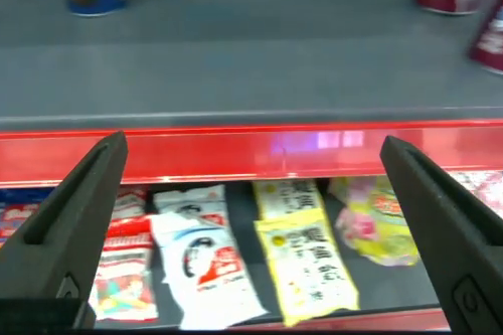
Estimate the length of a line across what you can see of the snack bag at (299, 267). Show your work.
Real size ≈ 12.1 cm
Edges: (272, 276), (338, 255)
Apparent size = √((338 − 272)² + (276 − 255)²) = 69 px
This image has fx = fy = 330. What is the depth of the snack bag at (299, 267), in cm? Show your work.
Depth = focal length × real size / apparent size = 330 × 12.1 / 69 = 57.9 cm
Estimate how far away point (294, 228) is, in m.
0.608
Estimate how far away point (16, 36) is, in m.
0.323
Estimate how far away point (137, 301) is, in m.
0.524
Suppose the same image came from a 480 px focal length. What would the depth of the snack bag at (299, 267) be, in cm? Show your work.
Depth = focal length × real size / apparent size = 480 × 12.1 / 69 = 84.2 cm
